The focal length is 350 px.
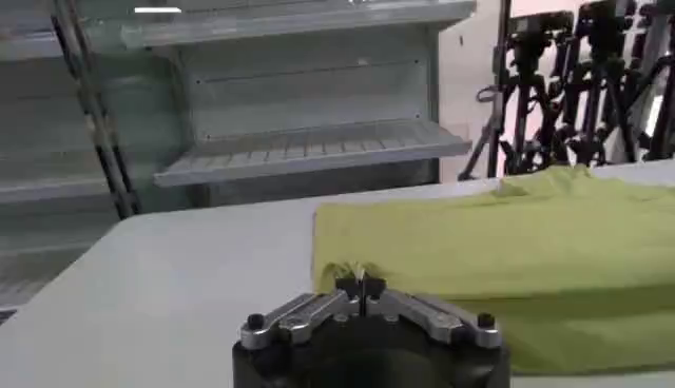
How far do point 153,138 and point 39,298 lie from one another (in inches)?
29.33

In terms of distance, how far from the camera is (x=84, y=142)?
1252mm

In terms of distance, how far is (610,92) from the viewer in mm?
1214

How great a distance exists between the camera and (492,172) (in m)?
0.929

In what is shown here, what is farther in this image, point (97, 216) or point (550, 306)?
point (97, 216)

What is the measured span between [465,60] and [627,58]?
2.090 feet

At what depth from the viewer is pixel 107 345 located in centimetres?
29.0

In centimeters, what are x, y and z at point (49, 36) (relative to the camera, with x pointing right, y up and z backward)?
(-65.7, 36.8, -78.6)

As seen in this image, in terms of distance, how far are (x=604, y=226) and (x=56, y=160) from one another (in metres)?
1.475

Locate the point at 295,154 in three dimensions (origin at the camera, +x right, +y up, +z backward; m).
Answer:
(-0.127, 0.131, -1.042)

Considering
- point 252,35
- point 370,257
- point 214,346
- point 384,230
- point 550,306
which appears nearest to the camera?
point 550,306

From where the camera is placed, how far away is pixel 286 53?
120.6 cm

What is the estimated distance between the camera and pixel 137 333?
0.301m

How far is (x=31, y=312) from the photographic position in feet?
1.116

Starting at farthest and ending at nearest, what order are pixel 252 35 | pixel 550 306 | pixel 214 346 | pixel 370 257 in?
pixel 252 35
pixel 370 257
pixel 214 346
pixel 550 306

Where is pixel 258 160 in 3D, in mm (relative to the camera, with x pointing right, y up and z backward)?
(-231, 110, -1013)

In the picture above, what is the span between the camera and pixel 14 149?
1.236 meters

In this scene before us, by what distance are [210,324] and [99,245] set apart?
0.268m

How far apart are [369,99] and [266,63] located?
0.389m

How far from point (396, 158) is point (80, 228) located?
1.230 metres

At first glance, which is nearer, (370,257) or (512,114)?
(370,257)

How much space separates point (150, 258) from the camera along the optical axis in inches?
16.49

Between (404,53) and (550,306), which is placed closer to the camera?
(550,306)
